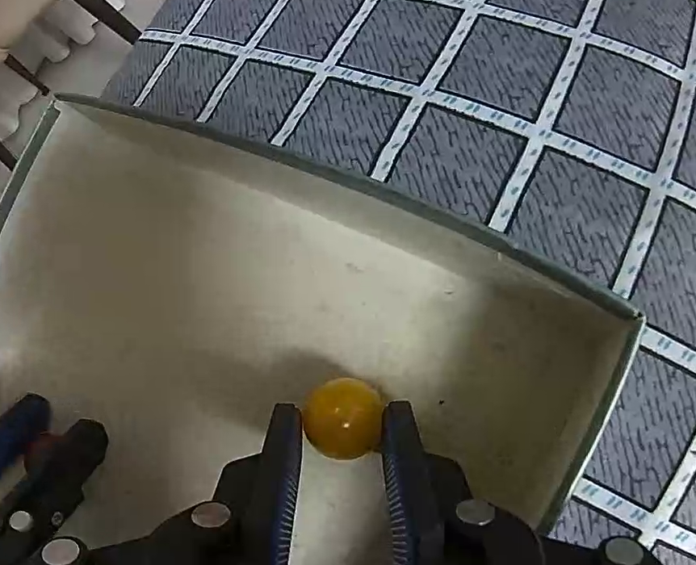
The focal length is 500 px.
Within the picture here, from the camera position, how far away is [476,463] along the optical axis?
0.387ft

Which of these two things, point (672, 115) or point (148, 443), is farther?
point (148, 443)

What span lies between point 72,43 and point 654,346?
1.541m

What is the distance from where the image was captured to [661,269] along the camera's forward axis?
0.114m

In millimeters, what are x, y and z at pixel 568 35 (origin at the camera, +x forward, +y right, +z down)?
(137, 72, -82)

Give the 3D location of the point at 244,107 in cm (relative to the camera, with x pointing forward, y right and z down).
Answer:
(17.2, -3.8, -6.5)

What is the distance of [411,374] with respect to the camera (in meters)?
0.129

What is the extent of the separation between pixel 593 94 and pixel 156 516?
0.192 m

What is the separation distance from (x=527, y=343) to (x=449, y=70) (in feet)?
0.294

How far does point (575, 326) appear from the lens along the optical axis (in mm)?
110

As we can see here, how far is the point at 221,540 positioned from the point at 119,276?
125 millimetres

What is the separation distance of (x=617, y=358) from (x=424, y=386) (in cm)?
5.3

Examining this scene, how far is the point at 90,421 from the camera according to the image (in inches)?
5.72

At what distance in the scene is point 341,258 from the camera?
14.3 centimetres

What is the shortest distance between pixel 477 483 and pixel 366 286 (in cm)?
6.2

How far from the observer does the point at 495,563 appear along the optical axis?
62mm

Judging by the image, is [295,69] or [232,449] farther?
[295,69]

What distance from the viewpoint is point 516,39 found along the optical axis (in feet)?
0.470

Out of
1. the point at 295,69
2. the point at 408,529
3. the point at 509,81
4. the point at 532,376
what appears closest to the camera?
the point at 408,529

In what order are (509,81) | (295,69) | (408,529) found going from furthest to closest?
(295,69) → (509,81) → (408,529)

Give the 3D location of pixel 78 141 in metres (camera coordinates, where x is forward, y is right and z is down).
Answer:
(0.176, -0.110, -0.058)

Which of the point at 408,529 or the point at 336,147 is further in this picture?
the point at 336,147

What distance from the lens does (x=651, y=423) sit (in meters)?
0.107
